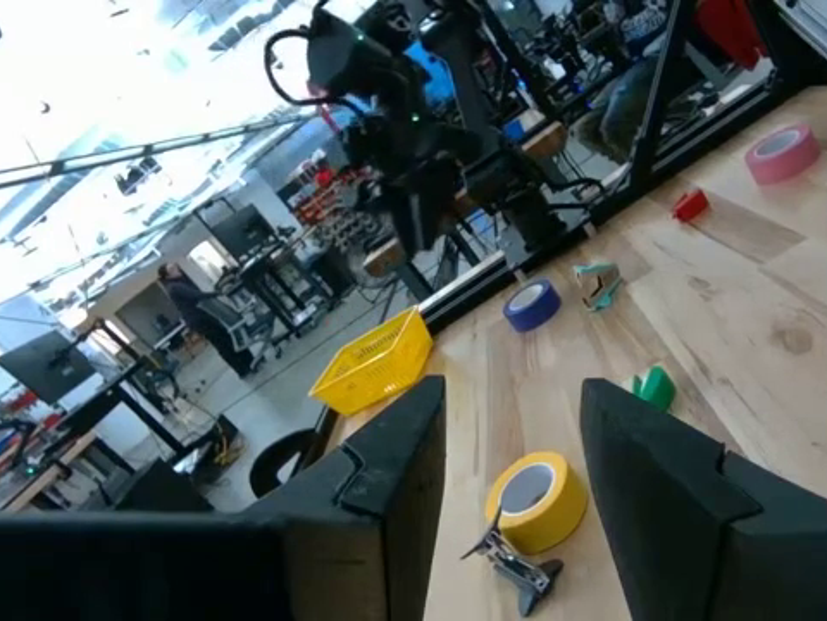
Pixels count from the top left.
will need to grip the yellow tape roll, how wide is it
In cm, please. 5.6 centimetres
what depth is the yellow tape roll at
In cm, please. 35.0 centimetres
